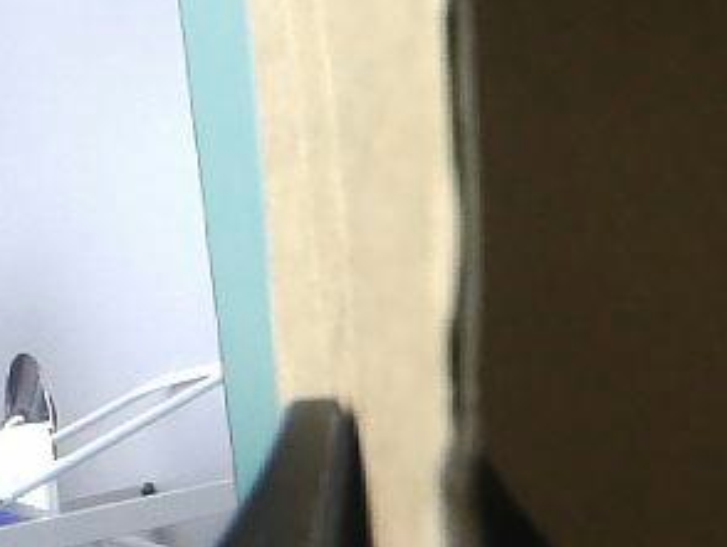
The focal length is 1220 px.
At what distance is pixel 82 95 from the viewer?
2.708 m

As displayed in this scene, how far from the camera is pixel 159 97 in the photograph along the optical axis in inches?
94.65

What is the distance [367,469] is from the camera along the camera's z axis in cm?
10.2

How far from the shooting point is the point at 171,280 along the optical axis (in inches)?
94.87
